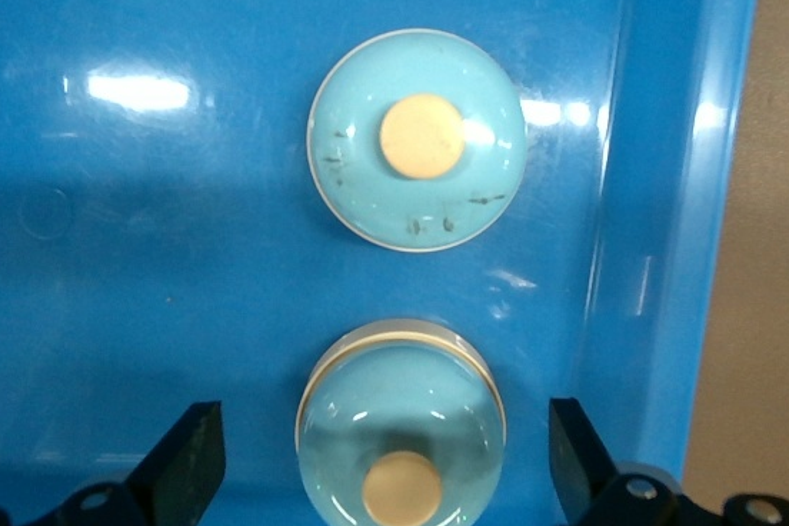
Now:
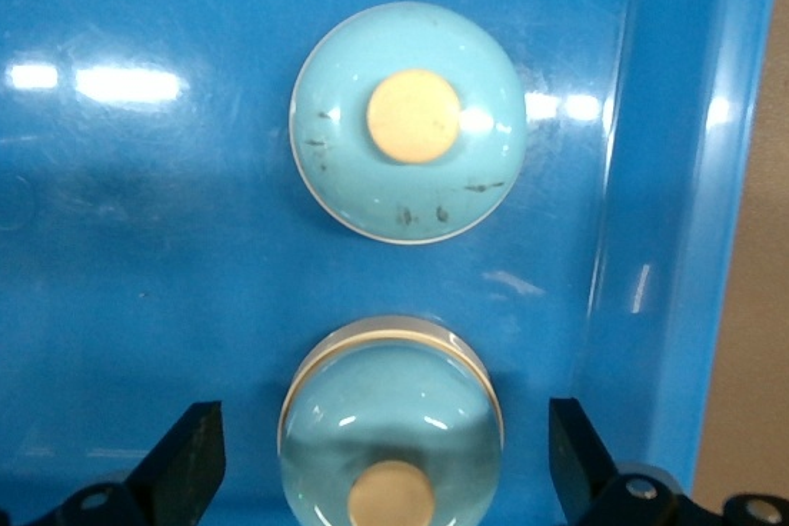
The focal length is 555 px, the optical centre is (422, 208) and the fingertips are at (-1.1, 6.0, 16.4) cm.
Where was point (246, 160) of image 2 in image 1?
[266, 174]
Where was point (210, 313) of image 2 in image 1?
[231, 316]
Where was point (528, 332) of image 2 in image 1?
[528, 334]
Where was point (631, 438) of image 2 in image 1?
[624, 434]
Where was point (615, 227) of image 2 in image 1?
[609, 236]
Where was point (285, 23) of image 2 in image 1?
[302, 46]
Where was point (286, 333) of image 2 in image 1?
[303, 335]
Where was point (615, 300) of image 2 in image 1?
[610, 304]
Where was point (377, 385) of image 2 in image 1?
[388, 382]
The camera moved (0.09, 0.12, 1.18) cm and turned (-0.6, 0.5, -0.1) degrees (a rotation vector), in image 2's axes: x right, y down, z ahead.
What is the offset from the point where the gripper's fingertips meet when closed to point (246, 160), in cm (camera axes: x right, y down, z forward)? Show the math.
Same point in image 1: (266, 174)
Lens distortion: small
Corrected for the turn = (266, 174) rotated by (0.6, -0.5, 0.1) degrees = (261, 168)
Disparity in x = 261 - 246 = 15 px
Pixels from centre = 261 - 422 = -161 px
Depth = (focal length * move right - pixels from centre * move ahead) / disparity = (555 * 0.09 - (-161) * 1.18) / 15 = (49.95 - (-189.98)) / 15 = 239.93 / 15 = 16.0 cm
Right of the camera = (x - centre x) * depth / focal length = (246 - 422) * 16.0 / 555 = -5.1 cm
Down from the camera = (y - centre y) * depth / focal length = (160 - 208) * 16.0 / 555 = -1.4 cm
Offset = (right, down, depth) - fingertips = (-5.1, -1.4, 16.0) - (-1.1, 6.0, 16.4) = (-4.0, -7.4, -0.4) cm
Between the fingers? no
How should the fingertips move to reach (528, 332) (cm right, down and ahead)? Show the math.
Same point in image 1: (528, 334)
Lens distortion: small
Corrected for the turn = (528, 334) rotated by (0.6, -0.5, 0.1) degrees = (523, 328)
Disparity in x = 523 - 528 = -5 px, too small to triangulate
Estimated depth ≈ 16.8 cm
Right of the camera = (x - centre x) * depth / focal length = (528 - 422) * 16.8 / 555 = 3.2 cm
Down from the camera = (y - centre y) * depth / focal length = (332 - 208) * 16.8 / 555 = 3.8 cm
Offset = (right, down, depth) - fingertips = (3.2, 3.8, 16.8) - (-1.1, 6.0, 16.4) = (4.3, -2.2, 0.4) cm
Between the fingers? no
